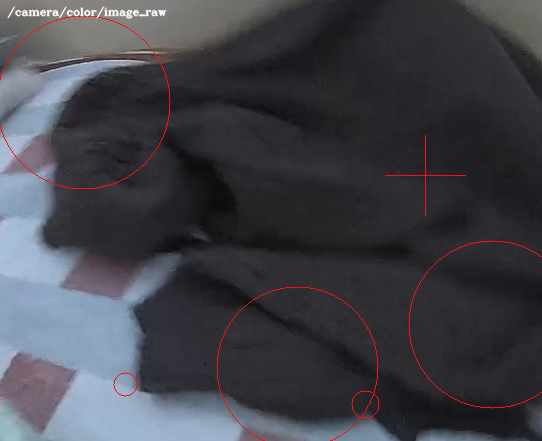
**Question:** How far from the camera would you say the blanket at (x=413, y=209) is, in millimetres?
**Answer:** 359 mm

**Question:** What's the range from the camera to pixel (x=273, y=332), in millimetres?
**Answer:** 335 mm

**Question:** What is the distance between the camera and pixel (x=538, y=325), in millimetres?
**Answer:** 292 mm

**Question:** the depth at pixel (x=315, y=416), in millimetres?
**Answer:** 294 mm

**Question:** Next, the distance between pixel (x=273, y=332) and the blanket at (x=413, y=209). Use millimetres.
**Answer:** 121 mm

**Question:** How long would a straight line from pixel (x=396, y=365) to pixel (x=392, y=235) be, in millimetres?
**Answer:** 94 mm

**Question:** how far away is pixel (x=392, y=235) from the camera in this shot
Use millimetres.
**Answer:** 357 mm

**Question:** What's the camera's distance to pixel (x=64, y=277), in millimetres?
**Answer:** 430 mm

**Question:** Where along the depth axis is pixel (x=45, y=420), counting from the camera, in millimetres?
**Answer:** 336 mm

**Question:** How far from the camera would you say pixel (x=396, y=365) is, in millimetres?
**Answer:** 296 mm

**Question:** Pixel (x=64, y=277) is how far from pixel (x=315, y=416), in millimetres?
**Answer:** 245 mm

